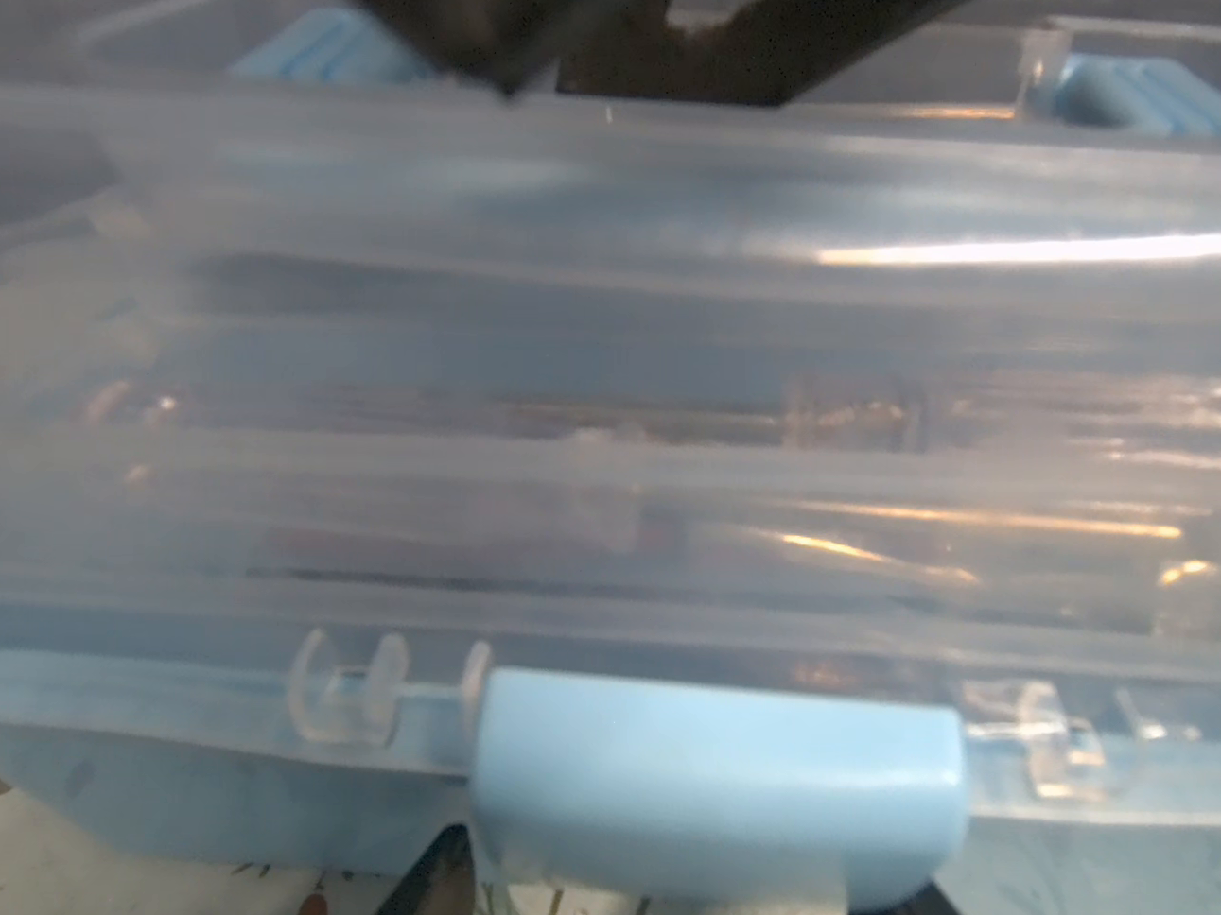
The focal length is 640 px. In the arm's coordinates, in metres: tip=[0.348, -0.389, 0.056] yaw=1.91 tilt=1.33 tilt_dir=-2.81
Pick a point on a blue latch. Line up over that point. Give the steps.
Blue latch: at (719, 789)
Going straight down, the gripper lands at: (656, 863)
Gap right in the image ~ 0.006 m
Gap up in the image ~ -0.010 m (as if seen from straight overhead; perspective puts the point's pixel above the landing spot)
Image right, in the arm's axes = (cos(yaw), sin(yaw)) = (cos(1.91), sin(1.91)) = (-0.333, 0.943)
Image up, in the arm's axes = (-sin(yaw), cos(yaw)) = (-0.943, -0.333)
Move = gap right * image right + gap up * image up = 0.006 * (-0.333, 0.943) + (-0.010) * (-0.943, -0.333) = (0.007, 0.009) m
Target = tip + move = (0.348, -0.389) + (0.007, 0.009) = (0.355, -0.380) m
Length of the move = sqrt(0.007**2 + 0.009**2) = 0.011 m
Lined up before moving (within 0.02 m)? 0.011 < 0.02, so yes
